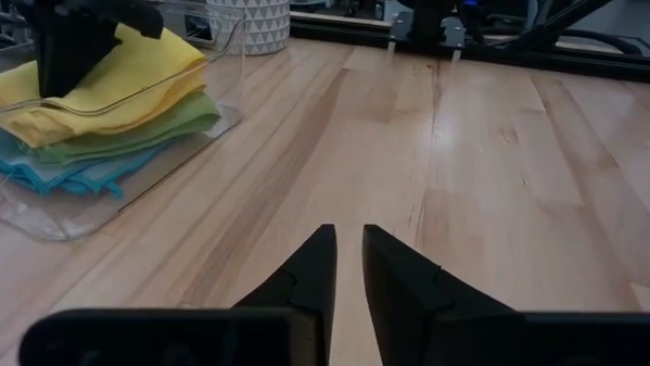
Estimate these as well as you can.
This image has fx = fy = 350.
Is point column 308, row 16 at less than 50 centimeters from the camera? no
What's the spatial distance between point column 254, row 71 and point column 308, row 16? 24.0 centimeters
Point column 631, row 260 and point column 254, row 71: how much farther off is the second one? 25.8 centimeters
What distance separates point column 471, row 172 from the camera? 33.3 centimeters
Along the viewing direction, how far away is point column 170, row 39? 33.8 centimeters
